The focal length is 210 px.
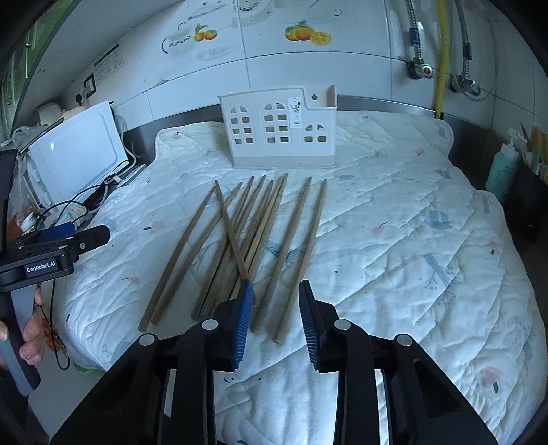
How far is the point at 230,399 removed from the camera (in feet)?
0.37

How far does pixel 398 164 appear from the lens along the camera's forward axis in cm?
33.8

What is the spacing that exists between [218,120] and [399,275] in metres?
0.50

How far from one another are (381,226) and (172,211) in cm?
29.0

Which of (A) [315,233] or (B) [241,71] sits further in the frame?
(B) [241,71]

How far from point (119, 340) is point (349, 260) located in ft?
0.79

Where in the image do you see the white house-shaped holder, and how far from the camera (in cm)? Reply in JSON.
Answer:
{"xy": [279, 128], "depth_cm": 30.9}

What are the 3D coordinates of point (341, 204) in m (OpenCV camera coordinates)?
(0.088, -0.036, 0.260)

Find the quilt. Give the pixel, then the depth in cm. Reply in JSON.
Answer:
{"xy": [376, 239], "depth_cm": 20.7}

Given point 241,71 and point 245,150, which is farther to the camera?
point 241,71

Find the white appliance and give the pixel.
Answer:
(75, 157)

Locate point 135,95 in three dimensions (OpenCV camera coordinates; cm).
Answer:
(-43.4, -43.3, 45.3)

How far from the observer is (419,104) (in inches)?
13.08

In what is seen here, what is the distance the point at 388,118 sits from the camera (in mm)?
355

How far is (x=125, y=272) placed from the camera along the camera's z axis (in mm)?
212

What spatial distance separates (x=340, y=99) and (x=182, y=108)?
419mm

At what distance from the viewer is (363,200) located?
26.2 centimetres

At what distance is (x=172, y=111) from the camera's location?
486 millimetres

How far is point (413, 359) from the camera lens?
1.99 inches

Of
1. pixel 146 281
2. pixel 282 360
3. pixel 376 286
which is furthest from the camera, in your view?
pixel 146 281
